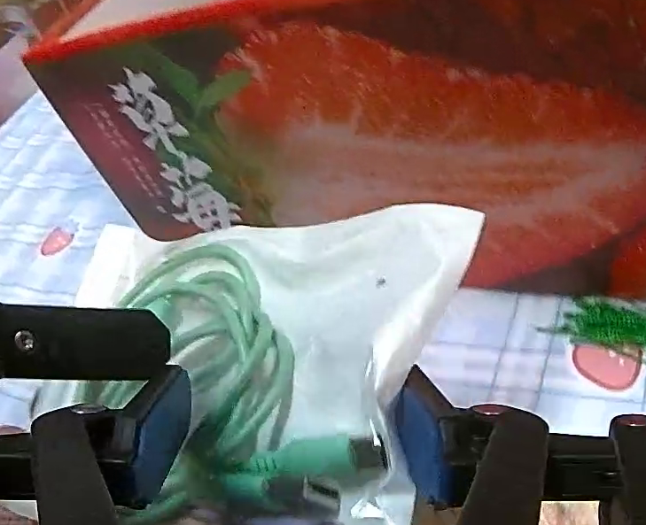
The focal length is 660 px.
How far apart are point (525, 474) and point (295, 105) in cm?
15.2

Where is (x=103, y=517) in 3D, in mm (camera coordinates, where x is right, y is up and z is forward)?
(-24, -29, 67)

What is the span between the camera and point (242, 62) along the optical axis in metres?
0.200

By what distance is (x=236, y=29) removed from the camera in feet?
0.622

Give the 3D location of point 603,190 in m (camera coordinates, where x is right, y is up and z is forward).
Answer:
(0.081, 0.020, 0.179)

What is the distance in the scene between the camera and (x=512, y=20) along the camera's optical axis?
0.150 metres

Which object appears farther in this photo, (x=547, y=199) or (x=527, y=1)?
(x=547, y=199)

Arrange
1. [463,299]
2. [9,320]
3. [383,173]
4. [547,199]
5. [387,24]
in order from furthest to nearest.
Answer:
[463,299] → [383,173] → [547,199] → [387,24] → [9,320]

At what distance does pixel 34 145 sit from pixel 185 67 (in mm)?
357

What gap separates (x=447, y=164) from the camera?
199 mm

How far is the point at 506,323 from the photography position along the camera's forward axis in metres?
0.229

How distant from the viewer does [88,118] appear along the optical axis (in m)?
0.260

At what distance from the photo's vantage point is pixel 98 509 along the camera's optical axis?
68mm

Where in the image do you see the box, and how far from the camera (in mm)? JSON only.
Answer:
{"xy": [498, 135], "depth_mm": 180}

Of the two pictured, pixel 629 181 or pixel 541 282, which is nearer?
pixel 629 181

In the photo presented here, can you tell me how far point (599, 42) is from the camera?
0.144 metres

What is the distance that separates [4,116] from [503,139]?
24.17 inches

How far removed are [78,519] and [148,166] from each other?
220 mm
